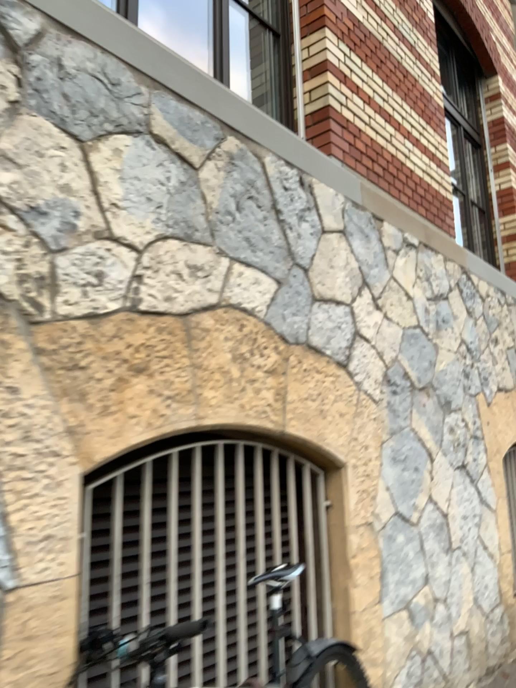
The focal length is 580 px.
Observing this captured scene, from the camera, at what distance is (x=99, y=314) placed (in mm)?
1691

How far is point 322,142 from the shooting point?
10.6 feet

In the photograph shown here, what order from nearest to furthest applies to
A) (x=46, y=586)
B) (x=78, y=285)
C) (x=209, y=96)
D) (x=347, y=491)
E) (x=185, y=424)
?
(x=46, y=586) < (x=78, y=285) < (x=185, y=424) < (x=209, y=96) < (x=347, y=491)

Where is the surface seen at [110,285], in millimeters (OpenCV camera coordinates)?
(-441, -156, 1733)

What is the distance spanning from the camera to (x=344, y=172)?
9.62 feet

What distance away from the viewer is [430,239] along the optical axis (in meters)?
3.60

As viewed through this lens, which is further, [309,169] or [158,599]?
[309,169]

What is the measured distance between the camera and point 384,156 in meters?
3.61

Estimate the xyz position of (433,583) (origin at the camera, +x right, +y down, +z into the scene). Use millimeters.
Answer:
(922, 1294, 3023)

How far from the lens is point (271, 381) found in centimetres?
223

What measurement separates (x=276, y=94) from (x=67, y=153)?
213 centimetres

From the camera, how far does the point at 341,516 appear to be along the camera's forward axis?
2.48 meters

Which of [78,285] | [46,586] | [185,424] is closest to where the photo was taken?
[46,586]

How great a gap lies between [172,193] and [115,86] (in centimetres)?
38

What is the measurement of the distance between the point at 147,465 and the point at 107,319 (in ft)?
1.79

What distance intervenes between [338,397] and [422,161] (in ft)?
7.57

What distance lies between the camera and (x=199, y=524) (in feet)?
6.59

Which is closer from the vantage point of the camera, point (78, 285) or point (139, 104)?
point (78, 285)

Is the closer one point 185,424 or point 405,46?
point 185,424

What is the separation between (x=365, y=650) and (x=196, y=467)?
1.24 meters

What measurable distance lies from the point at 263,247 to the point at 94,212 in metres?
0.80

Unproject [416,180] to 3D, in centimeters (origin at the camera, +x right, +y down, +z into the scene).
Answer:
(110, -108, 397)

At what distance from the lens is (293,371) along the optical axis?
2338mm
